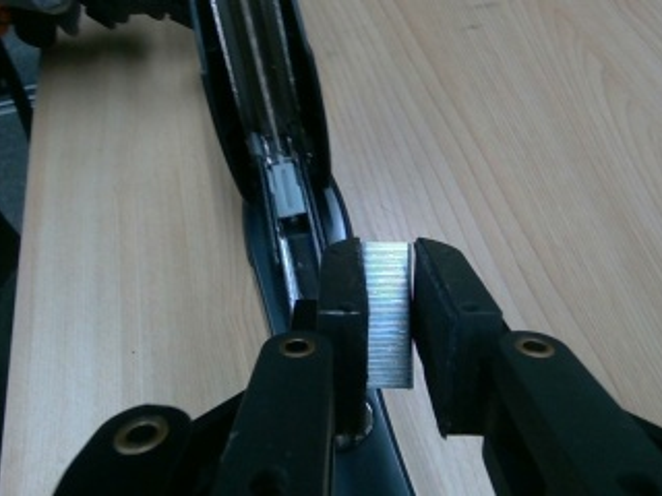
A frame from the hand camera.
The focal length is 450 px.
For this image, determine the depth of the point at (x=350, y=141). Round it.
The depth of the point at (x=350, y=141) is 0.27 m.
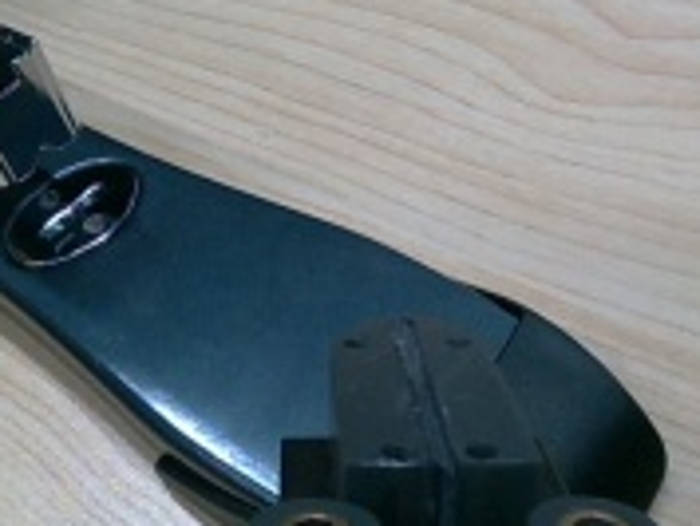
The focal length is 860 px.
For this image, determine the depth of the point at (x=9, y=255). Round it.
The depth of the point at (x=9, y=255) is 0.15 m.
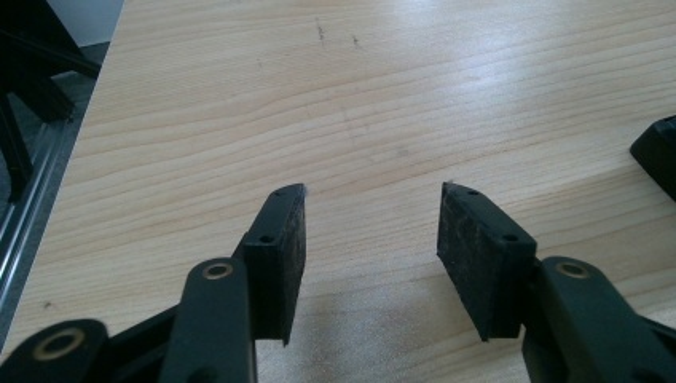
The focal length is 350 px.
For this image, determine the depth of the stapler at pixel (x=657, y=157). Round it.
The depth of the stapler at pixel (x=657, y=157) is 0.14 m.
